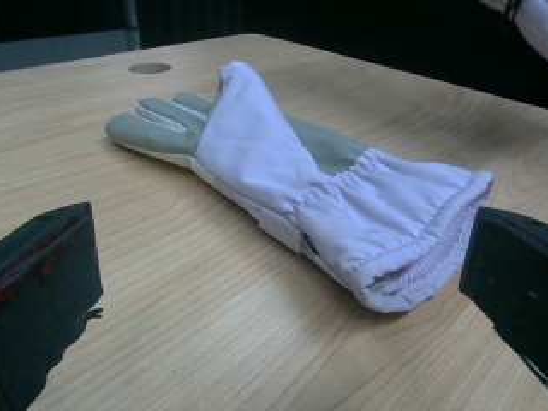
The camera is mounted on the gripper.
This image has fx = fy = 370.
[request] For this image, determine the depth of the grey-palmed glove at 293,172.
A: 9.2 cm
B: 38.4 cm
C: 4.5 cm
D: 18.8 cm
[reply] D
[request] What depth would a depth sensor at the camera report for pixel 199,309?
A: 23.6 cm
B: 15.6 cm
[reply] B
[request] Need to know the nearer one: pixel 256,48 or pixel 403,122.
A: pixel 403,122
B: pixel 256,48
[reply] A
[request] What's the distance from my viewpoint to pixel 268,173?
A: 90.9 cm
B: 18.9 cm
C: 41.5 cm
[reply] B
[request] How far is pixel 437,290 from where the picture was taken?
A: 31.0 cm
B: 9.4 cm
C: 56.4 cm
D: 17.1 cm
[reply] D
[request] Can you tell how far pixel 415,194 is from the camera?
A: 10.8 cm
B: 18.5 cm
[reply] B
